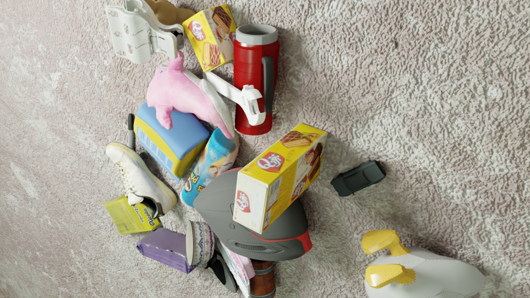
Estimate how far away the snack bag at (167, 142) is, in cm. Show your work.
Edge pixels: (141, 104), (194, 160)
Physical size ≈ 18.6 cm
Size in pixels = √((194 − 141)² + (160 − 104)²) = 77 px
Focal length ≈ 460 px
Distance = focal length × physical size / size in pixels = 460 × 18.6 / 77 = 111.1 cm
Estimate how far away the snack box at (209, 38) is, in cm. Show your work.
Edge pixels: (203, 9), (226, 63)
Physical size ≈ 11.4 cm
Size in pixels = √((226 − 203)² + (63 − 9)²) = 59 px
Distance = focal length × physical size / size in pixels = 460 × 11.4 / 59 = 88.9 cm
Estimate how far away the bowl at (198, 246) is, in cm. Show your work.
Edge pixels: (199, 221), (199, 265)
Physical size ≈ 11.1 cm
Size in pixels = 265 − 221 = 44 px
Distance = focal length × physical size / size in pixels = 460 × 11.1 / 44 = 116.0 cm
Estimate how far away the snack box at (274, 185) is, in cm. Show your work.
Edge pixels: (233, 219), (322, 130)
Physical size ≈ 23.4 cm
Size in pixels = √((322 − 233)² + (219 − 130)²) = 126 px
Distance = focal length × physical size / size in pixels = 460 × 23.4 / 126 = 85.4 cm
